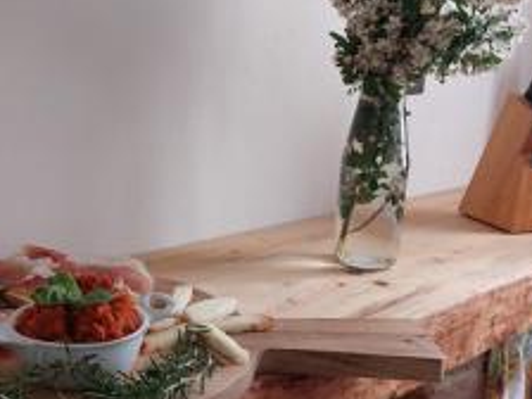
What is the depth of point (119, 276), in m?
1.077
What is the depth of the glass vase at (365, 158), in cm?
132.1
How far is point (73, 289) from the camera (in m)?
0.877
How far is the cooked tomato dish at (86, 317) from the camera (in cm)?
86.7
